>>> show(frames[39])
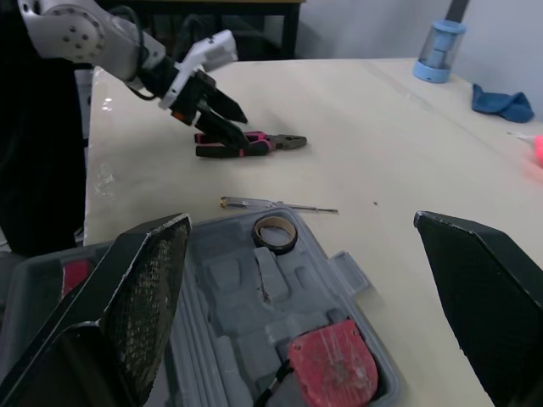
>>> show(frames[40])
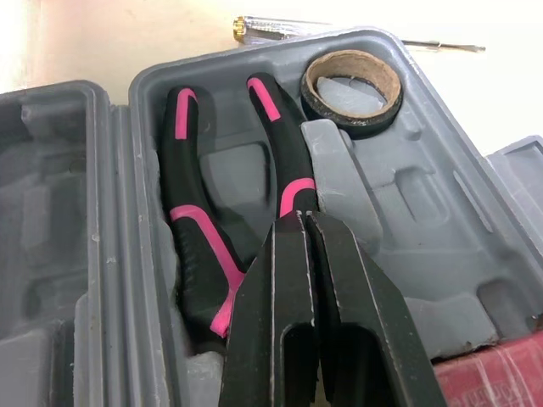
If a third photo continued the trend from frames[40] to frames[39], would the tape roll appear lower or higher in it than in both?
Lower.
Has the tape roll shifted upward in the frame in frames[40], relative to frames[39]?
Yes.
